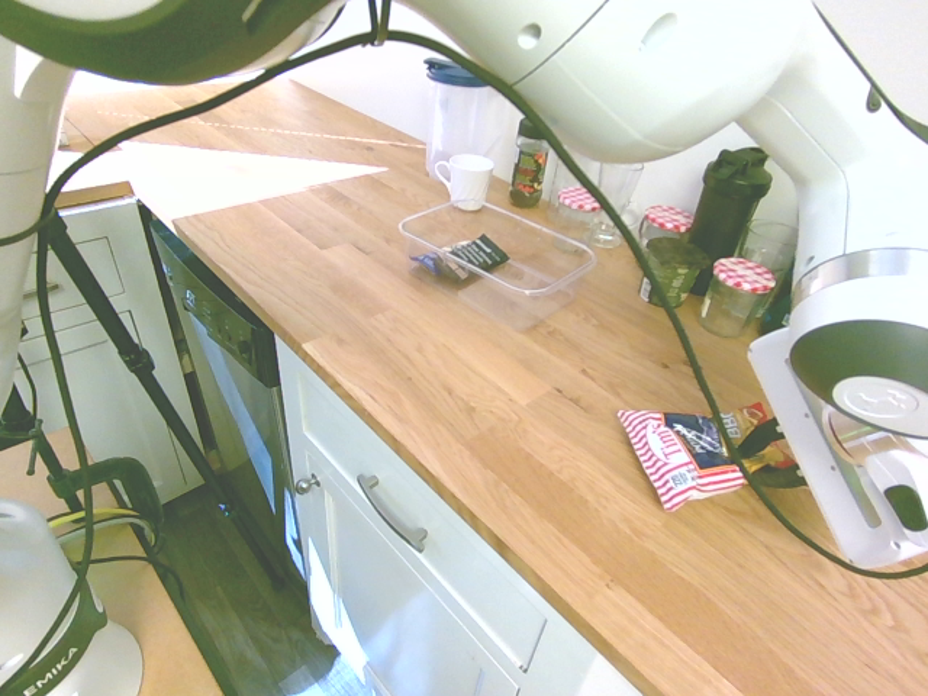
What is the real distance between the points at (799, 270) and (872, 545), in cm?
23.2
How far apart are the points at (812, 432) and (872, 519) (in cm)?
7.3
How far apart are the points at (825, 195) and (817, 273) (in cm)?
5.9
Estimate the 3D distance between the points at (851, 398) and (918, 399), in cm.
2.9
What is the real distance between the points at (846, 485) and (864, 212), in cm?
22.6
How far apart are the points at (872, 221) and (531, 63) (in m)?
0.227
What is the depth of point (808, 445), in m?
0.460
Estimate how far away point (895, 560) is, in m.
0.398
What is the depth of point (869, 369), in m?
0.289
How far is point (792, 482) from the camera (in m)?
0.492
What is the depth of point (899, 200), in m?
0.310
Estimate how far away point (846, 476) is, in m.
0.432
